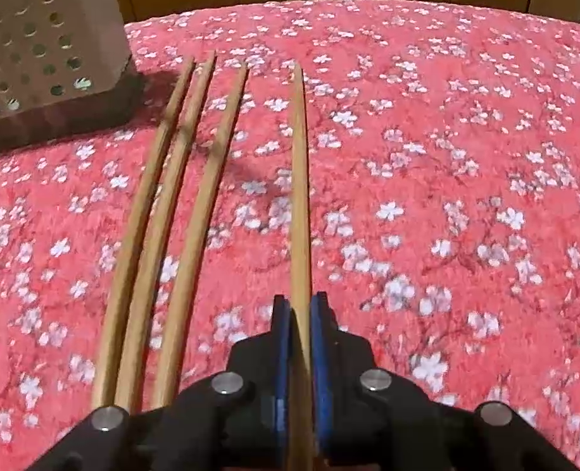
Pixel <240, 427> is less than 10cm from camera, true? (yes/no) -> yes
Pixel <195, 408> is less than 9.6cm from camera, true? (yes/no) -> yes
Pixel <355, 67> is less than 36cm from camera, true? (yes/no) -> yes
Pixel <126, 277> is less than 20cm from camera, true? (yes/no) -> yes
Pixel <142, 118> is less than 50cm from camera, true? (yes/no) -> yes
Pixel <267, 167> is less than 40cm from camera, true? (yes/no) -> yes
